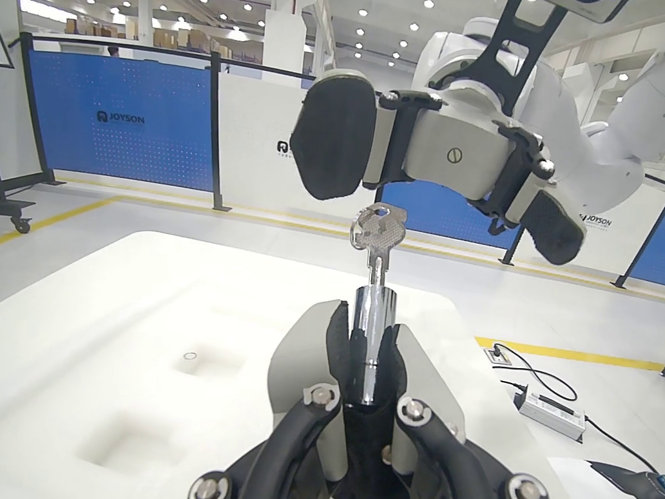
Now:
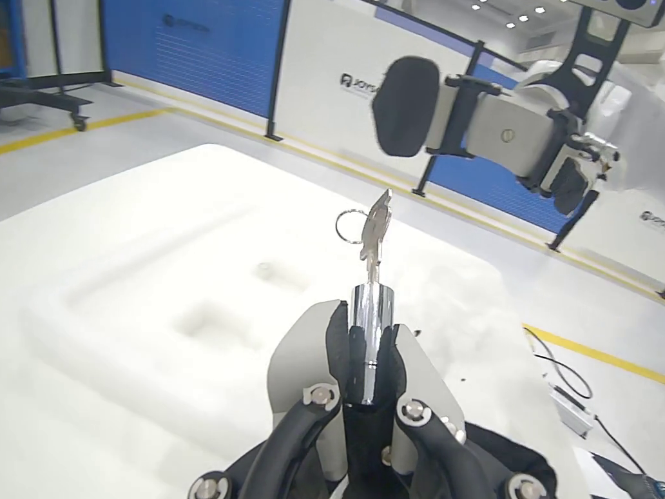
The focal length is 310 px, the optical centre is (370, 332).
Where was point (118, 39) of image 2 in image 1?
[56, 140]
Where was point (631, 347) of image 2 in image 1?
[601, 340]
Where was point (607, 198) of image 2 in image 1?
hidden
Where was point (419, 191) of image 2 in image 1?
hidden
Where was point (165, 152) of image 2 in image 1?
[114, 240]
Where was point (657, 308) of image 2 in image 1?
[616, 298]
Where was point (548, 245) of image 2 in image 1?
[501, 261]
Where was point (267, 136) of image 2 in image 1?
[216, 208]
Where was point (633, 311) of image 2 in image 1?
[594, 306]
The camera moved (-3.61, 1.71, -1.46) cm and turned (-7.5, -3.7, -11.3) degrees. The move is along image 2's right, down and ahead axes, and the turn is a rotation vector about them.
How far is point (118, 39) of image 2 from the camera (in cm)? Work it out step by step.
In image 1: (56, 140)
Lens distortion: too large to triangulate
Depth ≈ 230.4 cm
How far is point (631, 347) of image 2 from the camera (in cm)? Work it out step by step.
In image 1: (601, 340)
Lens distortion: too large to triangulate
Depth ≈ 205.3 cm
